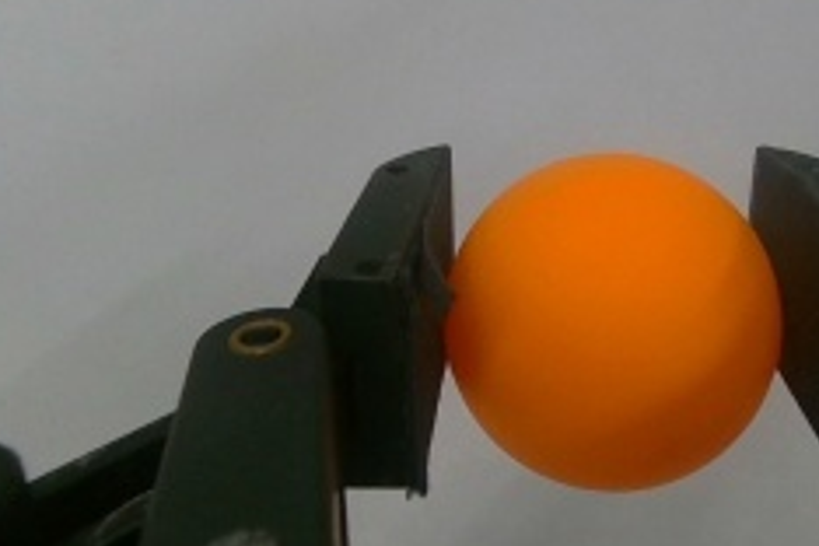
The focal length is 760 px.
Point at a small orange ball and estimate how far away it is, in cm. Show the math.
Pixel: (610, 316)
Endpoints: (449, 322), (782, 322)
Size in the image = 782 - 449 = 333 px
Real size ~ 4.1 cm
Depth = focal length * real size / size in the image = 760 * 4.1 / 333 = 9.4 cm
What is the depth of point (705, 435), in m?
0.089
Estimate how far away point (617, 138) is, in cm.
21.0
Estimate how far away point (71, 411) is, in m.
0.162
